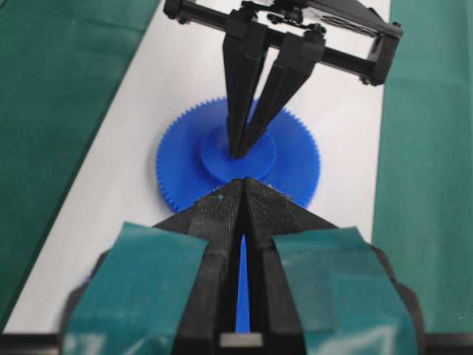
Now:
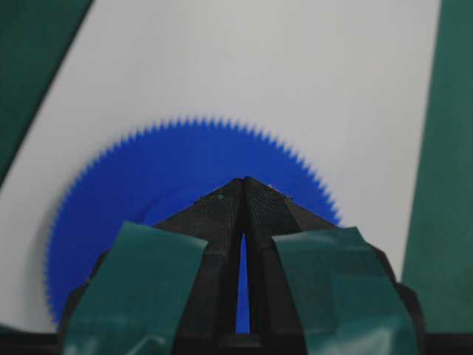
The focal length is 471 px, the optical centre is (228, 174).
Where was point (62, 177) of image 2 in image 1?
[69, 281]
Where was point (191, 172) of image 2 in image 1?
hidden
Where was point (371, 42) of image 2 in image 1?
[324, 154]
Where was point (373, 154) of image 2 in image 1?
hidden
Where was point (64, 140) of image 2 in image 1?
[71, 248]
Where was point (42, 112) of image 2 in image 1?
[52, 226]
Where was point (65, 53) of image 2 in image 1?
[71, 176]
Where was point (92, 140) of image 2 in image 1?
[95, 248]
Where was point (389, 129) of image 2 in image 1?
[343, 224]
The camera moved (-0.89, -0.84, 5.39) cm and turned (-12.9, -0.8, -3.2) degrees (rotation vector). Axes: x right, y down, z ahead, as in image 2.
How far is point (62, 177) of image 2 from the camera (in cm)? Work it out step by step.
Same point in image 1: (69, 281)
Lens distortion: small
With the camera's turn undone = (69, 281) rotated by (12.9, 0.8, 3.2) degrees = (77, 164)
Shift in x = 77 - 62 = 15 px
Pixels from centre = 77 - 228 = -151 px
Depth = (focal length * move right - pixels from centre * move ahead) / shift = (471 * (-0.89) - (-151) * 5.39) / 15 = (-419.19 - (-813.89)) / 15 = 394.7 / 15 = 26.3 cm
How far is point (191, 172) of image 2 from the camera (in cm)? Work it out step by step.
Same point in image 1: hidden, so can't triangulate
Depth: about 23.7 cm
